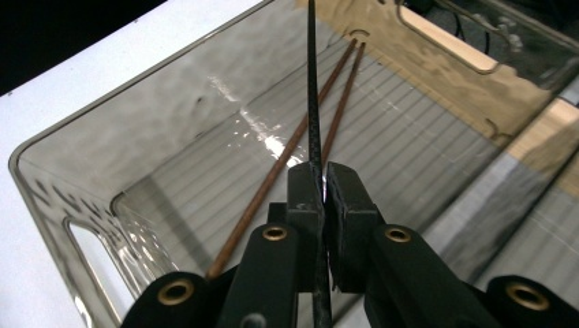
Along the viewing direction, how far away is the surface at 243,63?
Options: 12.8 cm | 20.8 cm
20.8 cm
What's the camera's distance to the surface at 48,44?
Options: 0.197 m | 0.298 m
0.298 m
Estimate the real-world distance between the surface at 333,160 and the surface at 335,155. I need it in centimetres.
0.5 cm
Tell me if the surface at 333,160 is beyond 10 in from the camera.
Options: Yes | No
No
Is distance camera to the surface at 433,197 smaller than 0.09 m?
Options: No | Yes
No
